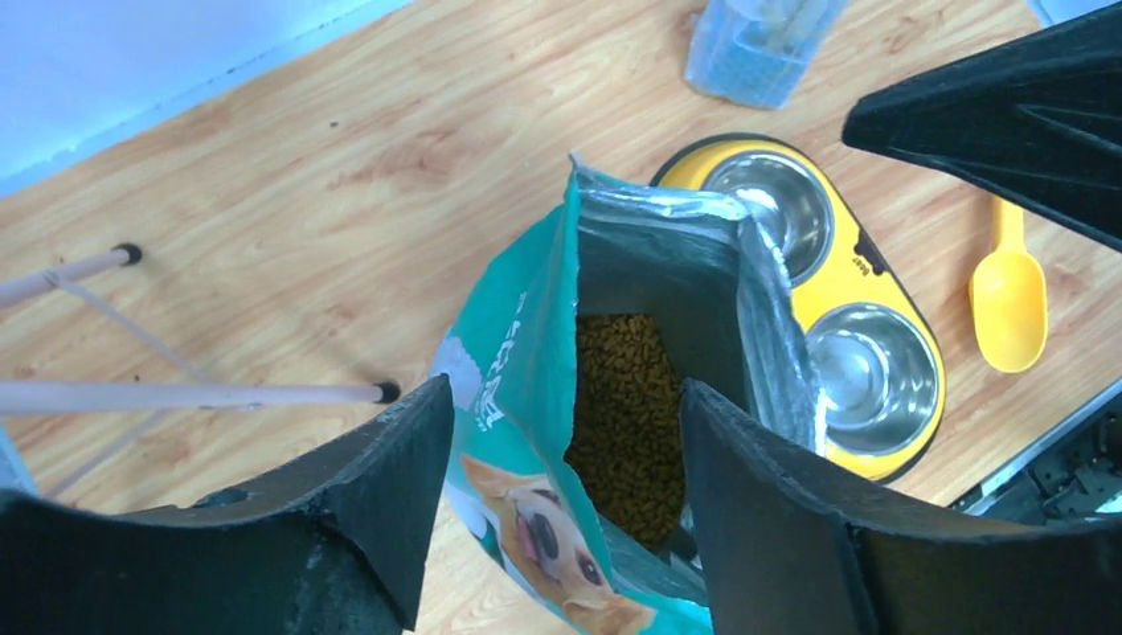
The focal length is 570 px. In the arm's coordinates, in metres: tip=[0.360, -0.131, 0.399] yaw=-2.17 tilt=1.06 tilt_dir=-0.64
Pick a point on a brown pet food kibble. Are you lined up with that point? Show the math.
Brown pet food kibble: at (625, 382)
Where the gripper would land if it went straight down: (538, 413)
Error right in the picture ≈ 0.043 m
Error up in the picture ≈ 0.013 m
Picture right, in the arm's axes = (cos(yaw), sin(yaw)) = (cos(-2.17), sin(-2.17)) = (-0.564, -0.826)
Picture up, in the arm's axes = (-sin(yaw), cos(yaw)) = (0.826, -0.564)
Move = error right × picture right + error up × picture up = 0.043 × (-0.564, -0.826) + 0.013 × (0.826, -0.564) = (-0.014, -0.043) m
Target = tip + move = (0.360, -0.131) + (-0.014, -0.043) = (0.346, -0.174) m
Length of the move = √((-0.014)² + (-0.043)²) = 0.045 m
Lined up (within 0.02 m)? 0.045 ≥ 0.02, so no
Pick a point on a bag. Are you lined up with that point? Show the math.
Bag: at (664, 254)
Where the gripper would land if it went straight down: (538, 413)
Error right in the picture ≈ 0.038 m
Error up in the picture ≈ 0.050 m
Picture right, in the arm's axes = (cos(yaw), sin(yaw)) = (cos(-2.17), sin(-2.17)) = (-0.564, -0.826)
Picture up, in the arm's axes = (-sin(yaw), cos(yaw)) = (0.826, -0.564)
Move = error right × picture right + error up × picture up = 0.038 × (-0.564, -0.826) + 0.050 × (0.826, -0.564) = (0.020, -0.060) m
Target = tip + move = (0.360, -0.131) + (0.020, -0.060) = (0.380, -0.191) m
Length of the move = √(0.020² + (-0.060)²) = 0.063 m
Lined up (within 0.02 m)? 0.063 ≥ 0.02, so no
